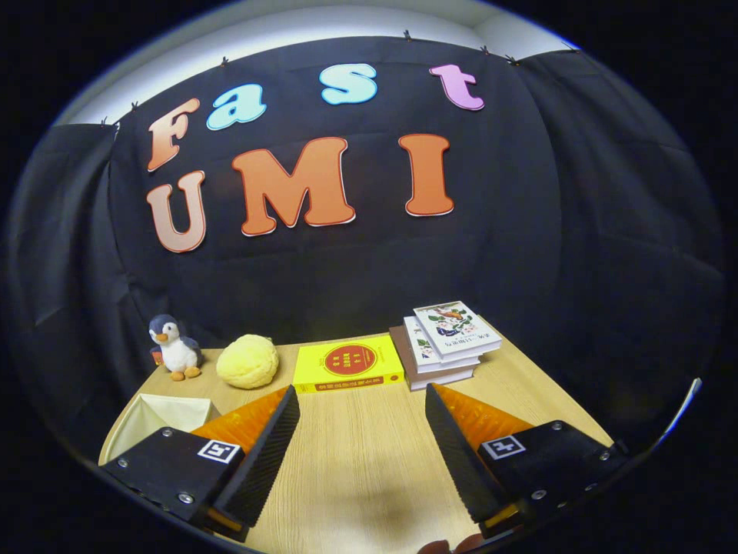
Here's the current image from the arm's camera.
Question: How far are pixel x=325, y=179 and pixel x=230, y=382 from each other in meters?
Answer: 0.689 metres.

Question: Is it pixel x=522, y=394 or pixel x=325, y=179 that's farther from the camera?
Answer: Pixel x=325, y=179.

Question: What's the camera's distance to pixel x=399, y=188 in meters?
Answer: 0.711 metres.

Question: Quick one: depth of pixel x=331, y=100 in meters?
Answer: 0.603 metres.

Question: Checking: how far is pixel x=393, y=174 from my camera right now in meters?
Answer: 0.697 metres.

